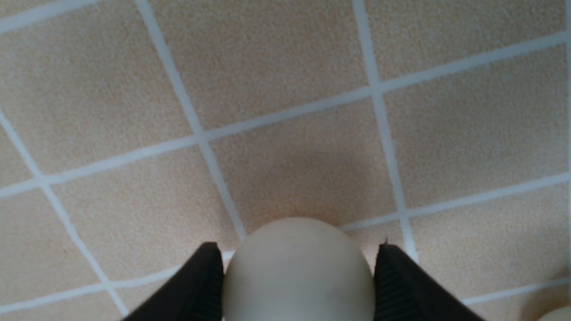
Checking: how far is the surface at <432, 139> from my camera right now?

11.4 cm.

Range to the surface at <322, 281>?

9.9 cm.

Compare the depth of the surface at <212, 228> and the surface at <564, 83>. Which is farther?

The surface at <212, 228>.

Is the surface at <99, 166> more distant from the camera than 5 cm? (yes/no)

Yes.

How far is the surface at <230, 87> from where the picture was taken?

10.8 cm.

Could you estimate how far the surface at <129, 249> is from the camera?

13.0 cm.

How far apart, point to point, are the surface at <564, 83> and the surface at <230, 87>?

8.3 cm.

